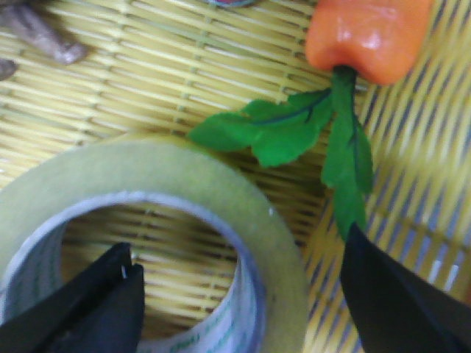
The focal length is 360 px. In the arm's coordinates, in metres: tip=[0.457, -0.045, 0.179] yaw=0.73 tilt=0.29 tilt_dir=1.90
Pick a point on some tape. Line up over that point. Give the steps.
Tape: pixel (260, 316)
Going straight down, the gripper lands at: (242, 267)
Error right in the image: about 0.006 m
Error up in the image: about -0.017 m
Image right, in the arm's axes = (cos(yaw), sin(yaw)) = (cos(0.73), sin(0.73)) = (0.745, 0.667)
Image up, in the arm's axes = (-sin(yaw), cos(yaw)) = (-0.667, 0.745)
Move = error right * image right + error up * image up = 0.006 * (0.745, 0.667) + (-0.017) * (-0.667, 0.745) = (0.016, -0.009) m
Target = tip + move = (0.457, -0.045) + (0.016, -0.009) = (0.473, -0.054) m
Length of the move = sqrt(0.016^2 + (-0.009)^2) = 0.018 m
Lined up already (within 0.02 m)? 0.018 < 0.02, so yes
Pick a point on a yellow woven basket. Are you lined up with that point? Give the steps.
Yellow woven basket: pixel (169, 62)
Going straight down, the gripper lands at: (242, 267)
Error right in the image: about -0.024 m
Error up in the image: about 0.074 m
Image right, in the arm's axes = (cos(yaw), sin(yaw)) = (cos(0.73), sin(0.73)) = (0.745, 0.667)
Image up, in the arm's axes = (-sin(yaw), cos(yaw)) = (-0.667, 0.745)
Move = error right * image right + error up * image up = -0.024 * (0.745, 0.667) + 0.074 * (-0.667, 0.745) = (-0.067, 0.039) m
Target = tip + move = (0.457, -0.045) + (-0.067, 0.039) = (0.390, -0.006) m
Length of the move = sqrt((-0.067)^2 + 0.039^2) = 0.078 m
Lined up (within 0.02 m)? 0.078 >= 0.02, so no
